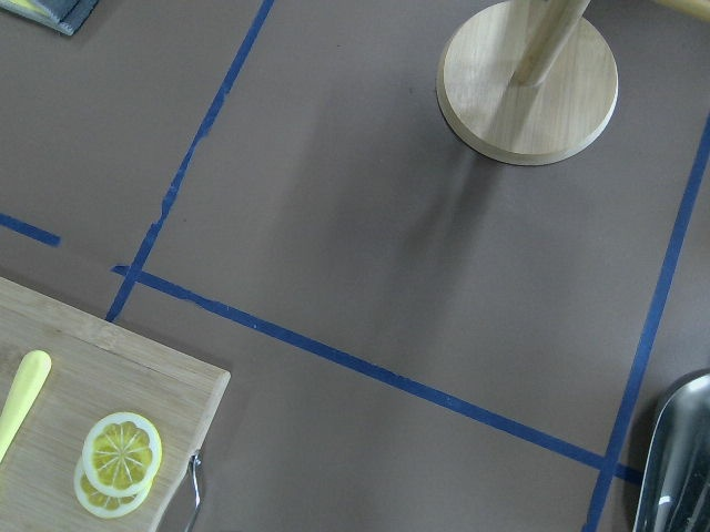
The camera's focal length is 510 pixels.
the depth at the point at (352, 244)? Answer in a sentence.
=> From where the picture was taken, the point at (352, 244) is about 41.9 centimetres away.
the depth at the point at (690, 397)? Answer in a sentence.
=> From where the picture was taken, the point at (690, 397) is about 36.2 centimetres away.
the depth at the point at (651, 479)? Answer in a sentence.
=> From where the picture was taken, the point at (651, 479) is about 35.7 centimetres away.
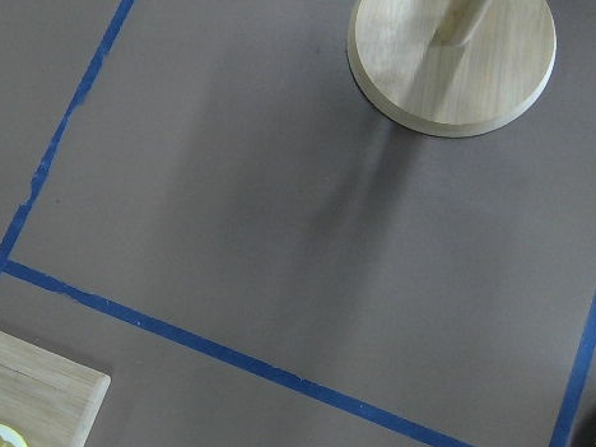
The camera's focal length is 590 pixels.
the depth at the point at (262, 116)? Answer in a sentence.
=> From where the picture was taken, the point at (262, 116) is about 43.9 centimetres away.
the depth at the point at (305, 70)? Answer in a sentence.
=> From where the picture was taken, the point at (305, 70) is about 44.8 centimetres away.
the depth at the point at (420, 373)? Answer in a sentence.
=> From where the picture was taken, the point at (420, 373) is about 39.5 centimetres away.
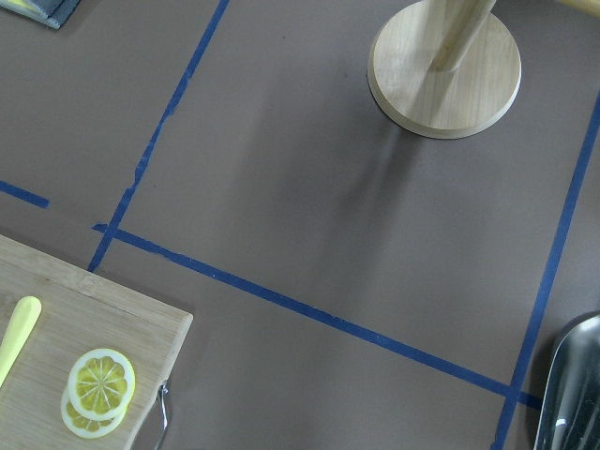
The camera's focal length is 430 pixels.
the depth at the point at (536, 354)? Answer in a sentence.
=> From where the picture was taken, the point at (536, 354) is about 38.1 centimetres away.
the depth at the point at (181, 223)? Answer in a sentence.
=> From where the picture was taken, the point at (181, 223) is about 42.0 centimetres away.
the depth at the point at (83, 335)? Answer in a sentence.
=> From where the picture was taken, the point at (83, 335) is about 38.8 centimetres away.
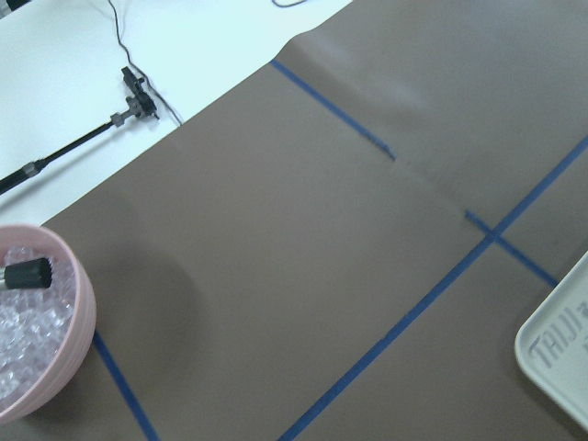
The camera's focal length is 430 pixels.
the depth at the point at (284, 218)? Answer in a sentence.
=> From where the picture was taken, the point at (284, 218) is about 55.5 centimetres away.
the depth at the point at (576, 418)? Answer in a sentence.
=> From where the picture was taken, the point at (576, 418) is about 41.9 centimetres away.
the depth at the point at (348, 30)? Answer in a sentence.
=> From where the picture was taken, the point at (348, 30) is about 73.3 centimetres away.
